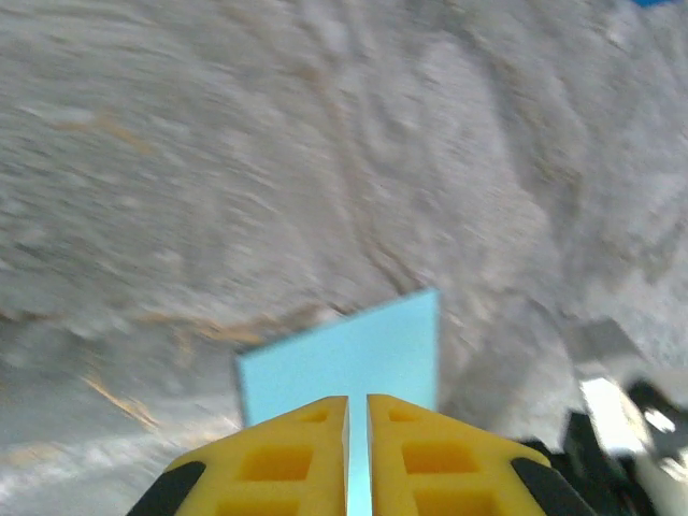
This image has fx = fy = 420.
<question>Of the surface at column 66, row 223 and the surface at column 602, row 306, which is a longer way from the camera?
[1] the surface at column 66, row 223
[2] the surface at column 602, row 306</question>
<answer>[2]</answer>
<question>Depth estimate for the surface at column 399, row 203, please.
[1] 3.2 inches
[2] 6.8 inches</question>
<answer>[2]</answer>
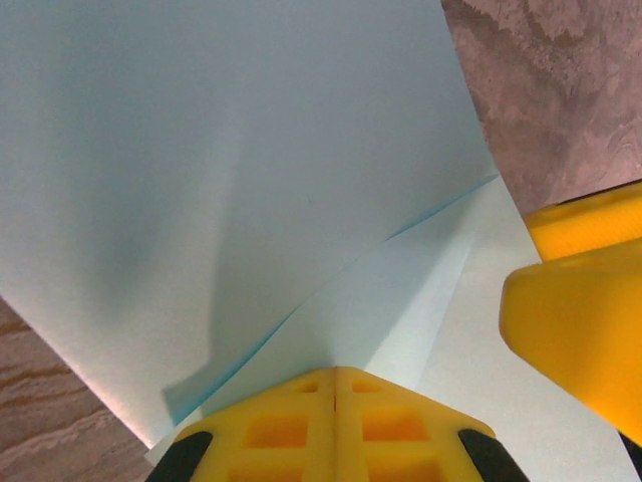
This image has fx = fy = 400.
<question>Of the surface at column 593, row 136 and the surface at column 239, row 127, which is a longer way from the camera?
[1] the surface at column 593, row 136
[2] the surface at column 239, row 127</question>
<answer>[1]</answer>
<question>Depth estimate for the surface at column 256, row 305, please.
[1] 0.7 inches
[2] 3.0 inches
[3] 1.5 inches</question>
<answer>[2]</answer>
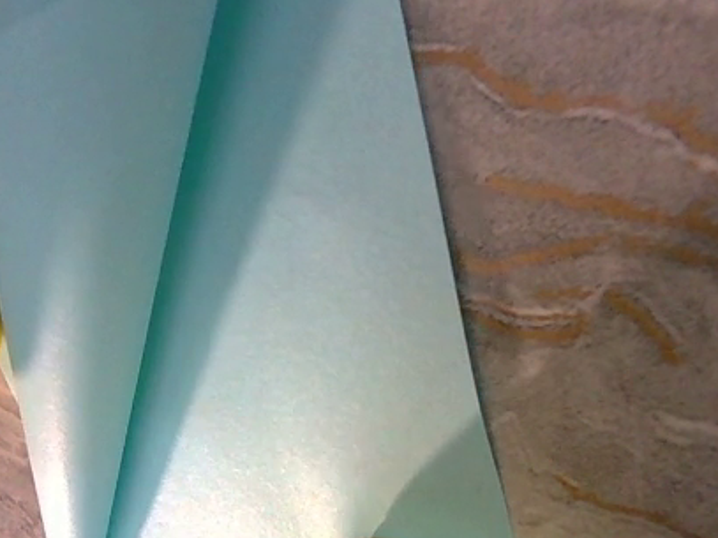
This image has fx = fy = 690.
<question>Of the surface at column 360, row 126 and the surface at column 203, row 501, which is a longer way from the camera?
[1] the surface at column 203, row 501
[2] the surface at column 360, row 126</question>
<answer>[1]</answer>
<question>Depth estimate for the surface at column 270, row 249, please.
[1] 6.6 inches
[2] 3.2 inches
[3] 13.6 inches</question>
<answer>[2]</answer>
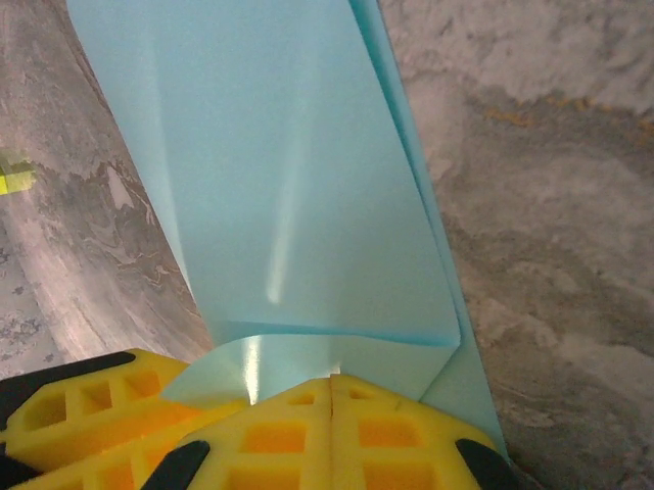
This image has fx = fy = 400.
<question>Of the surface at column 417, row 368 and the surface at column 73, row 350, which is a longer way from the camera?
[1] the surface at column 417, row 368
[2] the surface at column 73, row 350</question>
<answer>[2]</answer>
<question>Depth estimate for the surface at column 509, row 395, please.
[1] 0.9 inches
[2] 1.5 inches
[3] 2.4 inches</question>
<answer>[3]</answer>
